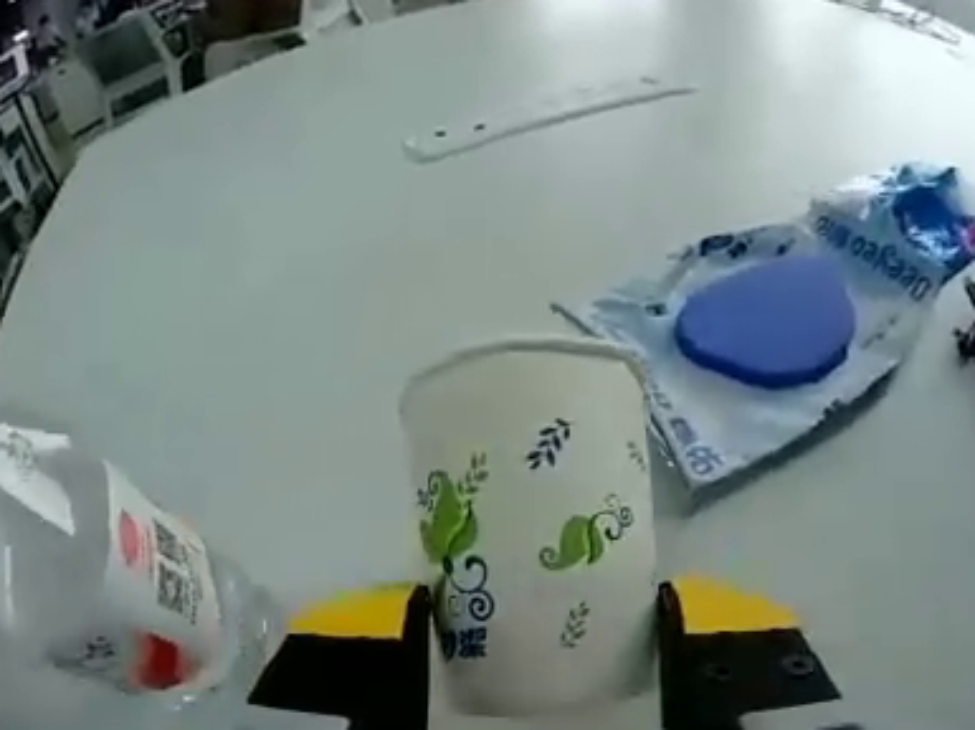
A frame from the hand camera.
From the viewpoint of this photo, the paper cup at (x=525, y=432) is 10.4 centimetres away.
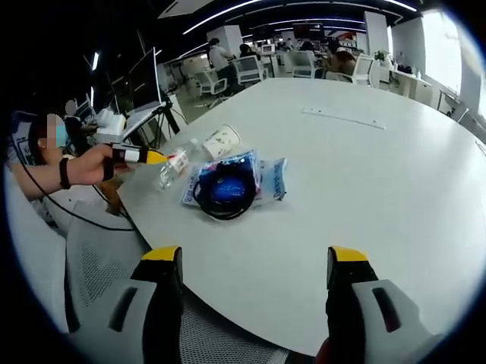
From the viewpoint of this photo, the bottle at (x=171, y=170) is 35.9 centimetres away.
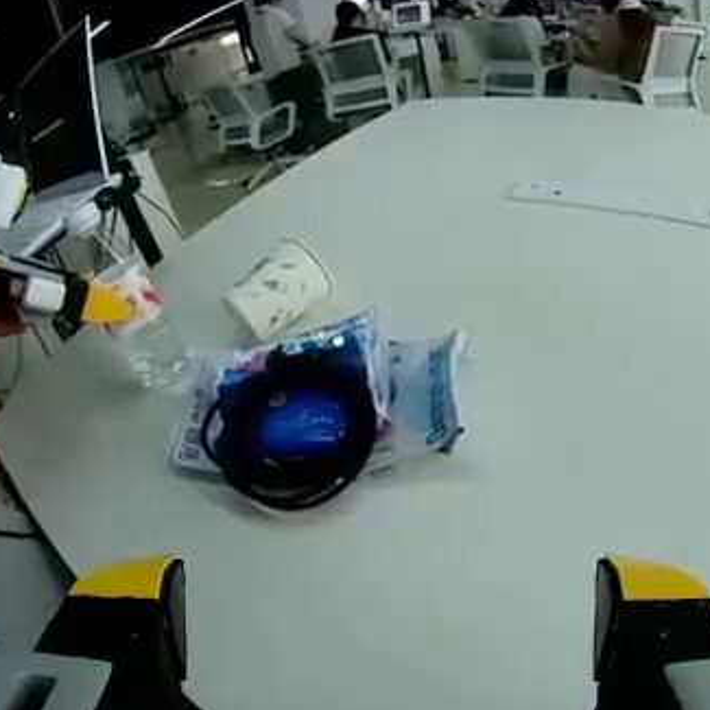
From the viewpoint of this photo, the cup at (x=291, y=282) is 37.9 centimetres away.
